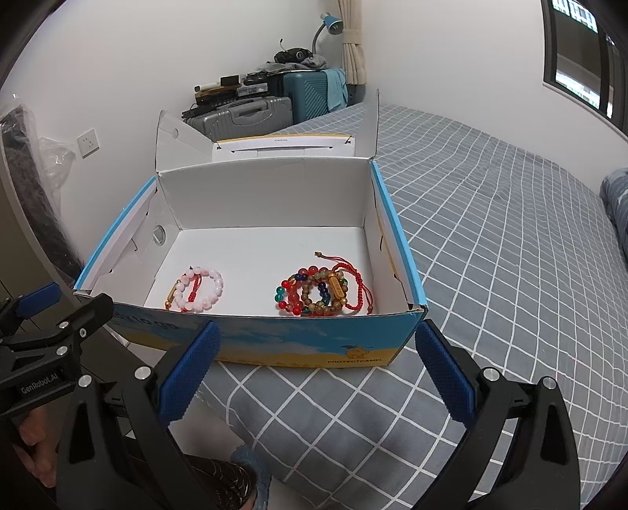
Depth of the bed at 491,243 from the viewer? Approx. 14.7 in
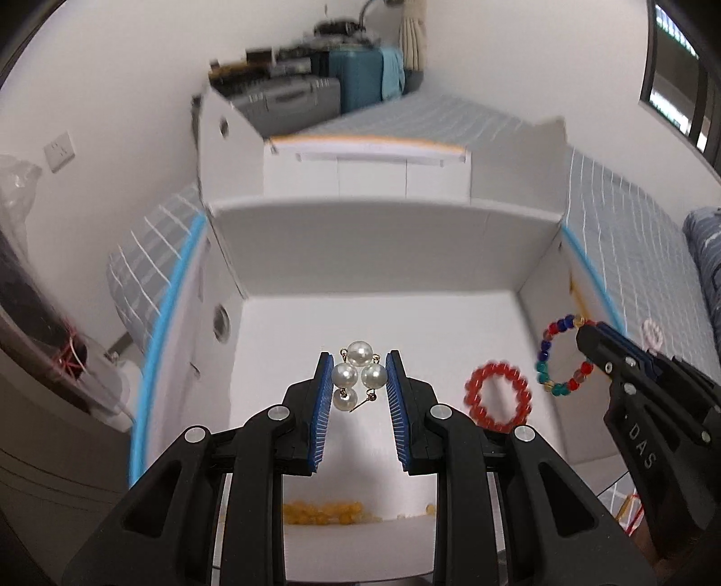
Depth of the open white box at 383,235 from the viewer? Approx. 9.1 in
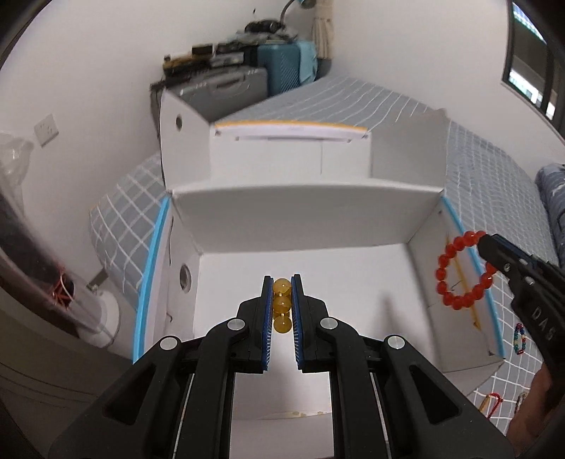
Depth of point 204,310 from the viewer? Approx. 9.8 in
